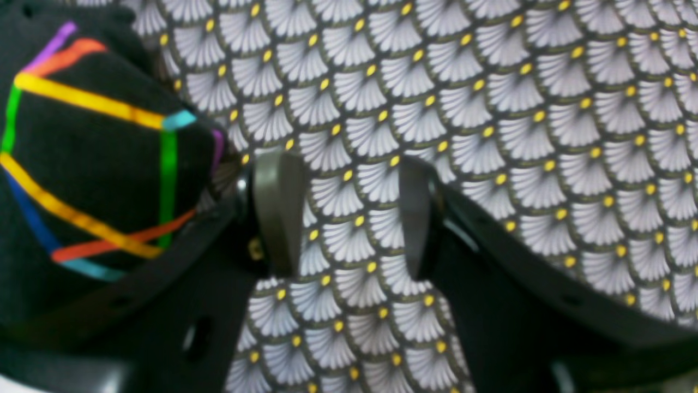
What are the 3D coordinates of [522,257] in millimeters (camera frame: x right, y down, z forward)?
(38, 13, 66)

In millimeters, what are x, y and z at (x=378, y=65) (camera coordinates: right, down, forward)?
(16, -74, 168)

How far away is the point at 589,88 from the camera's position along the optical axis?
0.165 meters

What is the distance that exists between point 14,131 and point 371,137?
0.163 meters

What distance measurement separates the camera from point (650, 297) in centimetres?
16.8

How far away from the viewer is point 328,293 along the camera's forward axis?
6.66 inches

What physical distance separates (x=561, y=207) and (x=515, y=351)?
137 mm

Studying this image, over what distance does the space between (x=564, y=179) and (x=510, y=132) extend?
0.041 metres

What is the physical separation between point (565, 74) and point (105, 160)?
0.240 metres

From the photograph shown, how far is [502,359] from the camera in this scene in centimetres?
6.6

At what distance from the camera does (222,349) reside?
0.079 m

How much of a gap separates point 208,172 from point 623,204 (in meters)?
0.232

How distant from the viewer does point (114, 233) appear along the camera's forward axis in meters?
0.142

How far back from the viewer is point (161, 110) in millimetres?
146

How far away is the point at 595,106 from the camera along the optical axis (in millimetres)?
166

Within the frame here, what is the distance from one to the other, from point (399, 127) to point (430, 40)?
0.170 feet

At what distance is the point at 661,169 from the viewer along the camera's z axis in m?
0.166

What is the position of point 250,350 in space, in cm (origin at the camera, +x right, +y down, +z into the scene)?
(-5.7, 8.7, 17.0)
